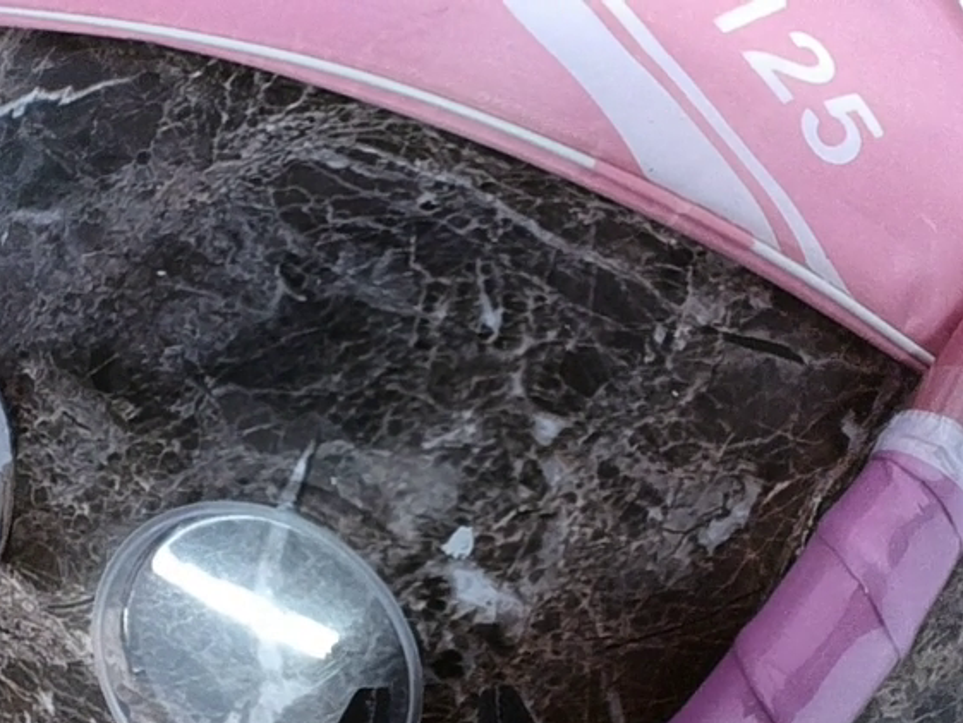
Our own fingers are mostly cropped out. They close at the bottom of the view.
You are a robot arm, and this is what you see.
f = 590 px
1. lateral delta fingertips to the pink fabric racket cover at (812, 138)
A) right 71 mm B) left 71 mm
A)
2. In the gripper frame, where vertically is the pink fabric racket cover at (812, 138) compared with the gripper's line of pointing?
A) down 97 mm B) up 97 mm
B)
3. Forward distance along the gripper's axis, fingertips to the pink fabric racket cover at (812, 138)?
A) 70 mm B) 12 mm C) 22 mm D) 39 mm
D)
